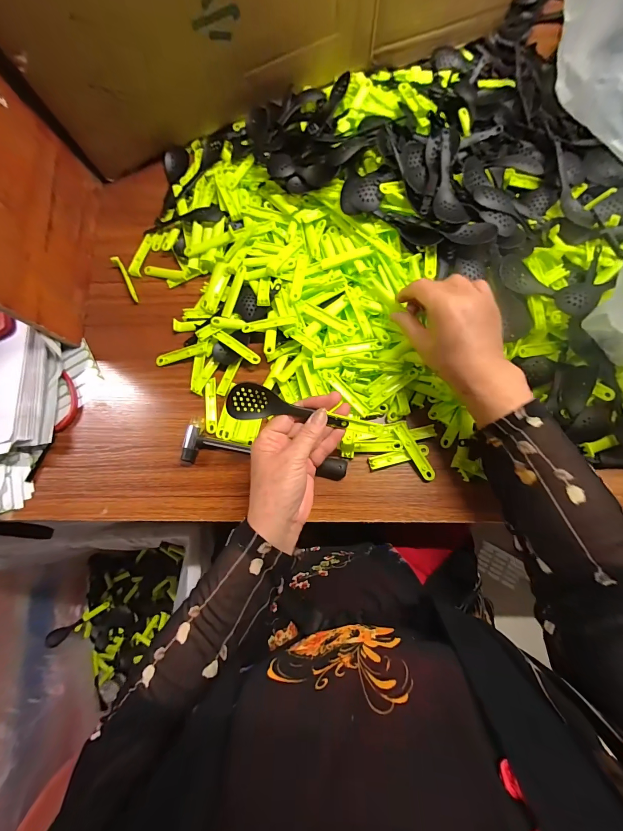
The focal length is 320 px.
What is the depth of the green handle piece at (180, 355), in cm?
43.8
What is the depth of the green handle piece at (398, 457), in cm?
39.6
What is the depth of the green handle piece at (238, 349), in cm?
42.8
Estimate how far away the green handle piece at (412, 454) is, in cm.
39.6
